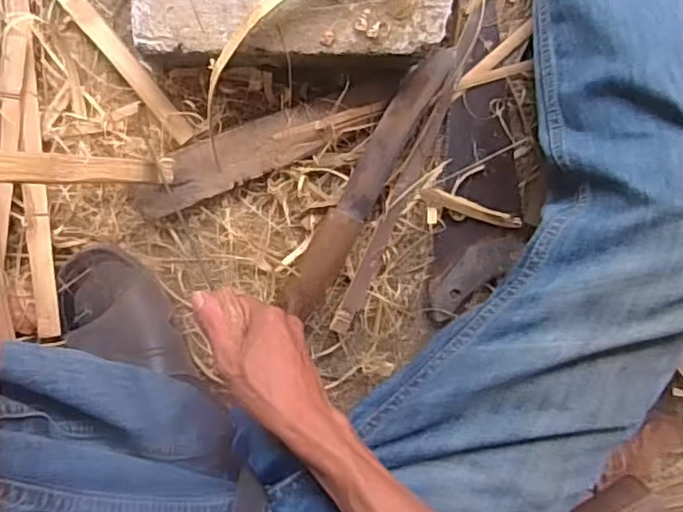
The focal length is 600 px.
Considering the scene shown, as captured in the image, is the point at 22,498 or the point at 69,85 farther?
the point at 69,85

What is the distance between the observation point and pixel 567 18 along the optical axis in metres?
0.531

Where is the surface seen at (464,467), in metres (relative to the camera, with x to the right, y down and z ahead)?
(0.086, 0.148, 0.451)

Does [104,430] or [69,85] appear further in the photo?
[69,85]

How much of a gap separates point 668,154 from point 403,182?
0.784ft

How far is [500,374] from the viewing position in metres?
0.448

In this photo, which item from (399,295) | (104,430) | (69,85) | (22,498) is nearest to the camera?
(22,498)

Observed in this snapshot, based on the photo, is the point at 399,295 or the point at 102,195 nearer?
the point at 102,195

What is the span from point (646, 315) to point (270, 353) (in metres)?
0.270

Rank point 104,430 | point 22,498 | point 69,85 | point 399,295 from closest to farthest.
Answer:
point 22,498
point 104,430
point 69,85
point 399,295

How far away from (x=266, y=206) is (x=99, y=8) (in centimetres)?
25.5

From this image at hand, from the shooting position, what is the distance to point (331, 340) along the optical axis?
65.1cm

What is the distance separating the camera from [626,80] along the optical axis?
0.485m

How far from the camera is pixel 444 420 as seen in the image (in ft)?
1.525

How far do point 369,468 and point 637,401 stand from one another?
199 millimetres

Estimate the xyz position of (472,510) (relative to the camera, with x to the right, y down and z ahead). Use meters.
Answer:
(0.089, 0.174, 0.441)

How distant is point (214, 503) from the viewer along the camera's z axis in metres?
0.425

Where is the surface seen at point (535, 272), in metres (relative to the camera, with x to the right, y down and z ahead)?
(0.149, 0.010, 0.480)

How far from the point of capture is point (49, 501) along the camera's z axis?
367mm

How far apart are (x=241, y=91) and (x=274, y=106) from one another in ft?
0.120

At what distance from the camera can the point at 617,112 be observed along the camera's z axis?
50.1 cm

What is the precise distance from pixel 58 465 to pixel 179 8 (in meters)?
0.361

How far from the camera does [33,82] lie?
54.8 cm
